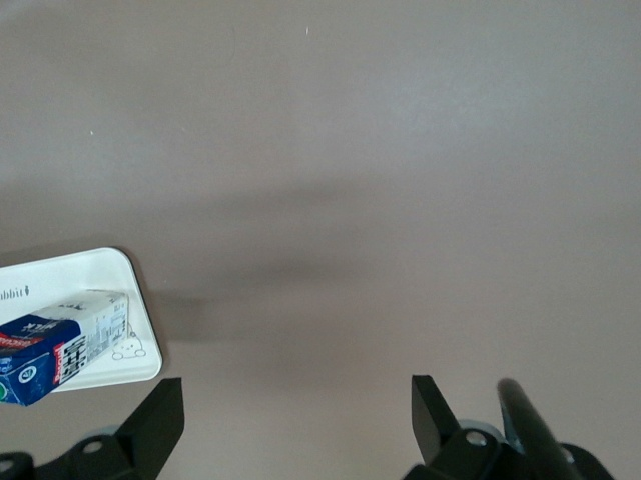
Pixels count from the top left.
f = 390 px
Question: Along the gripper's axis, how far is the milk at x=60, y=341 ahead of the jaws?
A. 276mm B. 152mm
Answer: A

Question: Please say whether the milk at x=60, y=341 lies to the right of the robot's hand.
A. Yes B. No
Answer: B

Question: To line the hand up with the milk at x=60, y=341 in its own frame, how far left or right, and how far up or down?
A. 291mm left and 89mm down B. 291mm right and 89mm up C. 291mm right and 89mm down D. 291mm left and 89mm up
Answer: A

